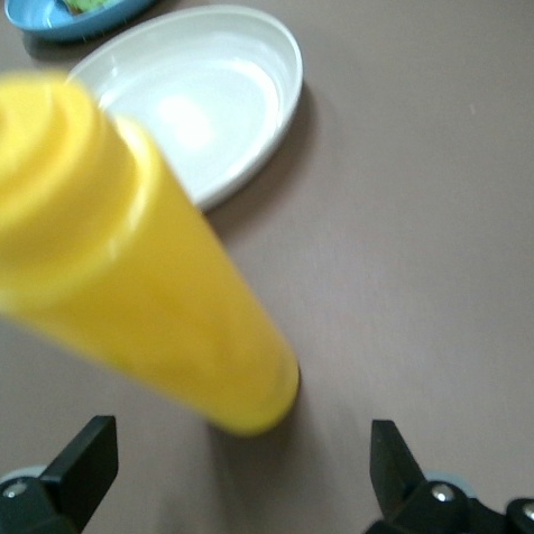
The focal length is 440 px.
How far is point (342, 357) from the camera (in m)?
0.195
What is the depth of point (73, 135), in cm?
7.1
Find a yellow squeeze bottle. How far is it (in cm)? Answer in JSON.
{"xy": [70, 232], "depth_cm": 7.2}
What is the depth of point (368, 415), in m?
0.180
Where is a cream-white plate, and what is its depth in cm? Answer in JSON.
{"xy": [210, 77], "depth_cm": 31.3}
